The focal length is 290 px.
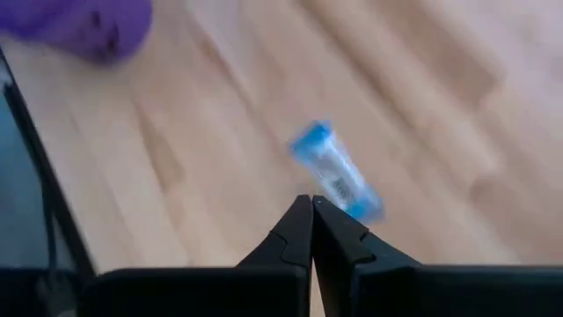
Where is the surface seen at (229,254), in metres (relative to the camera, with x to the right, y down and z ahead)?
(-0.052, 0.085, 0.255)

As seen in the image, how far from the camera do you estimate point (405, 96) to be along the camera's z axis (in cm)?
23.8

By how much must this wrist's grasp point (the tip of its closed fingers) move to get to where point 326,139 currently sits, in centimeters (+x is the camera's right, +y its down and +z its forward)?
(1.6, -3.1, 8.0)

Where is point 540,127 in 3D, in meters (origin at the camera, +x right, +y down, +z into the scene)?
(0.190, -0.024, 0.212)

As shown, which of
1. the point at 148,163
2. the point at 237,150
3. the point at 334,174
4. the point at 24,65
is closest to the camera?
the point at 334,174

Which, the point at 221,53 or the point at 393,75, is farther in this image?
the point at 221,53

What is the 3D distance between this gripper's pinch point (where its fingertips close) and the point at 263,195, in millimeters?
150

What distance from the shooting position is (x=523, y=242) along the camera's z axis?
8.08 inches

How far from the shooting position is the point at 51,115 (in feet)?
1.07

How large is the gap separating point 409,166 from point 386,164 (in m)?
0.02

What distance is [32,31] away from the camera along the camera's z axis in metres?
0.22

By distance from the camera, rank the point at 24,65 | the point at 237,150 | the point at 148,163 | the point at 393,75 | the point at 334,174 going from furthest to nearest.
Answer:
the point at 24,65, the point at 148,163, the point at 237,150, the point at 393,75, the point at 334,174

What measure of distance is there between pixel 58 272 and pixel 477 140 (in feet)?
1.29

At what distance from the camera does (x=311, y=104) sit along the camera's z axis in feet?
0.84

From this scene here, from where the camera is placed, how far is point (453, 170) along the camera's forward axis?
0.22 meters

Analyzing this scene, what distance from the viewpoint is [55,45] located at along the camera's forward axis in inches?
9.81

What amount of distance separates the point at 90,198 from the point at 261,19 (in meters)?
0.26

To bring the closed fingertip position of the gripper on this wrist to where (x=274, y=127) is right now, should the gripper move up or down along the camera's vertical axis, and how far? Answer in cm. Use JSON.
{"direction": "up", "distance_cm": 4.8}

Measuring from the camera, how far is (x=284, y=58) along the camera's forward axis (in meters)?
0.27

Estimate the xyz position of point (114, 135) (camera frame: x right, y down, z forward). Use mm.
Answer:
(-183, -25, 302)

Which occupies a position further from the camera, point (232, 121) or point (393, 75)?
point (232, 121)

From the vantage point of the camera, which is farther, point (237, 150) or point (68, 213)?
point (68, 213)

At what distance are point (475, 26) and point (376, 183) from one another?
153 millimetres

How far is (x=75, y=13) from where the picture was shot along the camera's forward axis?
233 mm

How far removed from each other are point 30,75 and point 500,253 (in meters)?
0.52

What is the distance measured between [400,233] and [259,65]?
195 millimetres

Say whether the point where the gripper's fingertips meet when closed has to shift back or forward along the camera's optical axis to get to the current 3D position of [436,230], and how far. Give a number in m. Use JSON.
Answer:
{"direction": "forward", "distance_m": 0.110}
